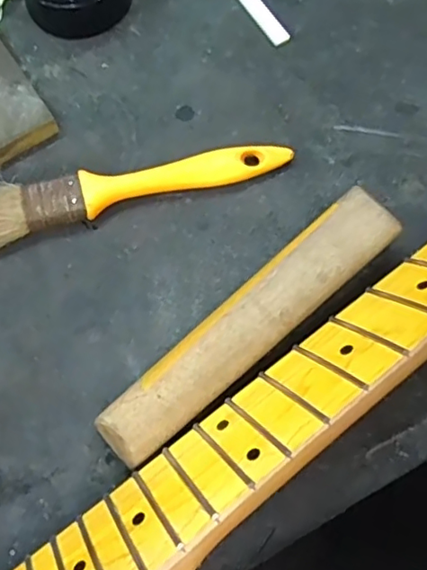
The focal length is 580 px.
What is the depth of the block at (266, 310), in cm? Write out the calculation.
Edge pixels: (110, 447), (382, 205)
Physical size ≈ 18.2 cm
Apparent size = √((382 - 110)² + (447 - 205)²) = 364 px
Distance from the camera = focal length × physical size / apparent size = 580 × 18.2 / 364 = 29.0 cm
